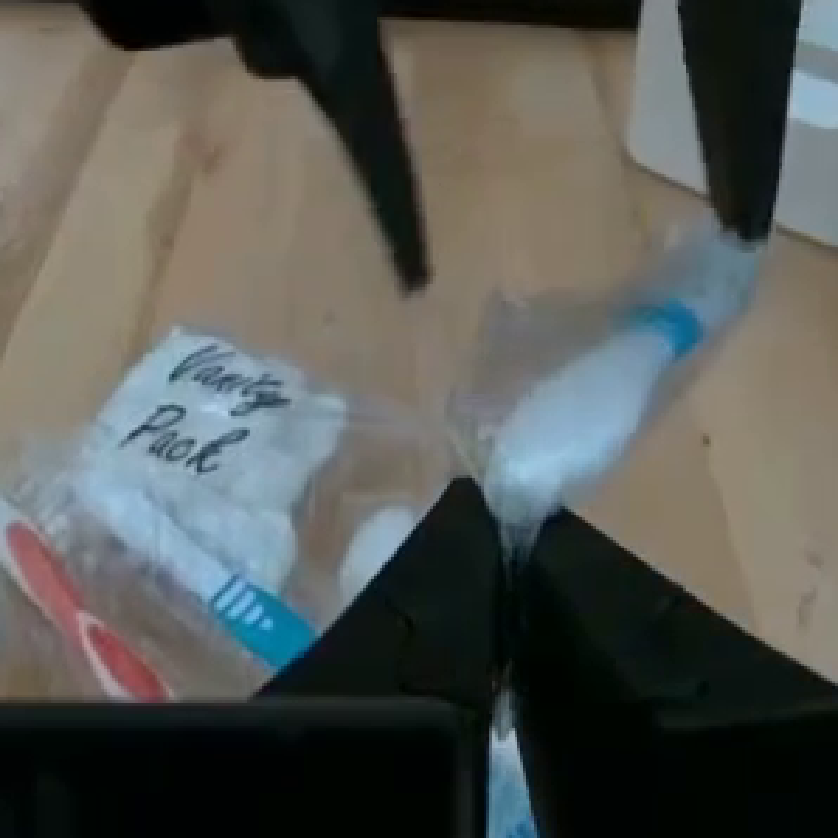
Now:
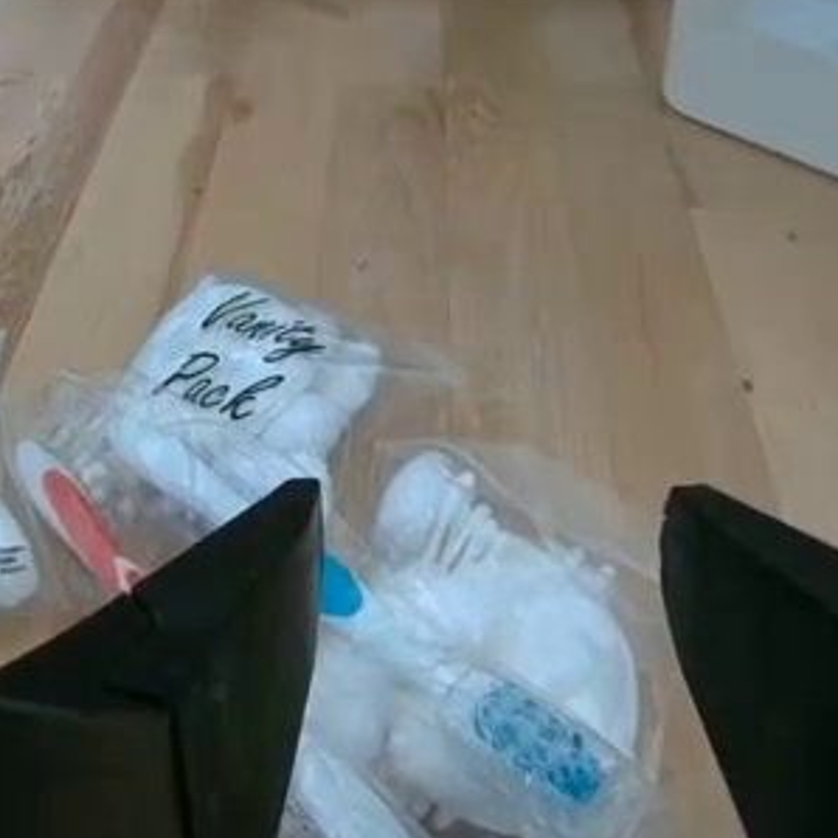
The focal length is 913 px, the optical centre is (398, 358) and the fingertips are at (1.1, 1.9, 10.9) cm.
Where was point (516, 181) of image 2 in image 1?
[482, 233]
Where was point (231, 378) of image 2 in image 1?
[197, 431]
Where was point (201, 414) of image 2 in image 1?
[166, 468]
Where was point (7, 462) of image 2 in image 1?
out of view
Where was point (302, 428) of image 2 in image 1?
[267, 482]
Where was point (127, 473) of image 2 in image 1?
[92, 527]
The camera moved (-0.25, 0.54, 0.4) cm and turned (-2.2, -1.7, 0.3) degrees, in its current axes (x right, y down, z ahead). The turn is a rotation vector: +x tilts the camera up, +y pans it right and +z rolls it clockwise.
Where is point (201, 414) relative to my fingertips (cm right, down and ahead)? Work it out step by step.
Same point in image 1: (166, 468)
Lens distortion: small
Corrected for the turn = (166, 468) rotated by (2.2, 1.7, -0.3) degrees = (196, 433)
Disparity in y = 433 - 414 = 19 px
Pixels from centre = 433 - 358 = 75 px
Depth = (focal length · move down - pixels from centre · move ahead) / disparity = (913 · 0.54 - 75 · 0.4) / 19 = (493.02 - 30) / 19 = 463.02 / 19 = 24.4 cm
Right of the camera = (x - centre x) · depth / focal length = (201 - 398) · 24.4 / 913 = -5.3 cm
Down from the camera = (y - centre y) · depth / focal length = (414 - 358) · 24.4 / 913 = 1.5 cm
From the fingertips = (right, down, depth) - fingertips = (-5.3, 1.5, 24.4) - (1.1, 1.9, 10.9) = (-6.4, -0.4, 13.5) cm
Between the fingers? no
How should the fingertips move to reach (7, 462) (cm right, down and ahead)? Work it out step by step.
Same point in image 1: out of view, so can't triangulate
Estimated depth ≈ 25.3 cm
Right of the camera = (x - centre x) · depth / focal length = (7 - 398) · 25.3 / 913 = -10.8 cm
Down from the camera = (y - centre y) · depth / focal length = (462 - 358) · 25.3 / 913 = 2.9 cm
From the fingertips = (right, down, depth) - fingertips = (-10.8, 2.9, 25.3) - (1.1, 1.9, 10.9) = (-11.9, 1.0, 14.4) cm
Between the fingers? no
